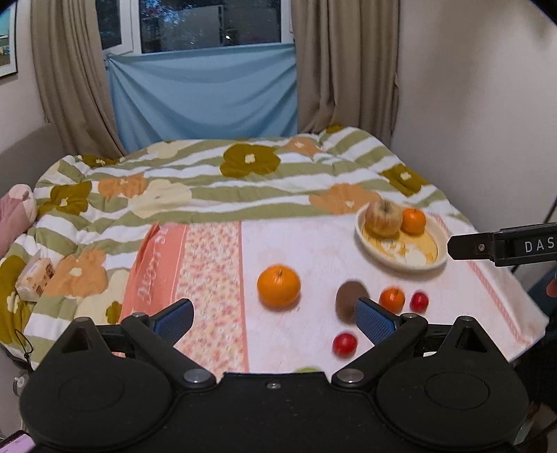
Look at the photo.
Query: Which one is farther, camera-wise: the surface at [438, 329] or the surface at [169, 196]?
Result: The surface at [169, 196]
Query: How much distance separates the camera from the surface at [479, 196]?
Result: 88.4 centimetres
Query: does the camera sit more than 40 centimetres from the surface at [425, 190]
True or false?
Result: True
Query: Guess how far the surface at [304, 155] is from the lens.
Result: 109.5 centimetres
